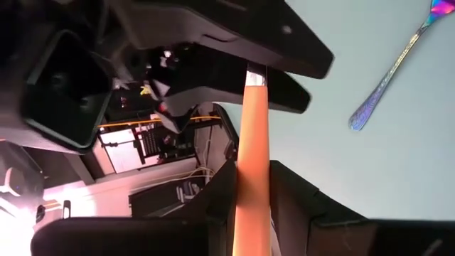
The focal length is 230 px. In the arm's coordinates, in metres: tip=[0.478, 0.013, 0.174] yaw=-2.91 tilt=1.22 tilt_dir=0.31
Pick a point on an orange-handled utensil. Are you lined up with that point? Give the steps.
Orange-handled utensil: at (250, 163)
Where the gripper would land if it went straight down: right of the picture
Offset right in the picture ≈ 0.011 m (measured parallel to the ground, though from here the point appears left of the landing spot)
Offset up in the picture ≈ 0.012 m
Picture right, in the arm's axes = (cos(yaw), sin(yaw)) = (cos(-2.91), sin(-2.91)) = (-0.973, -0.230)
Picture up, in the arm's axes = (-sin(yaw), cos(yaw)) = (0.230, -0.973)
Move = offset right × picture right + offset up × picture up = 0.011 × (-0.973, -0.230) + 0.012 × (0.230, -0.973) = (-0.008, -0.014) m
New position = tip + move = (0.478, 0.013) + (-0.008, -0.014) = (0.470, -0.001) m
Length of the move = √((-0.008)² + (-0.014)²) = 0.016 m
Lined up (within 0.02 m)? 0.016 < 0.02, so yes
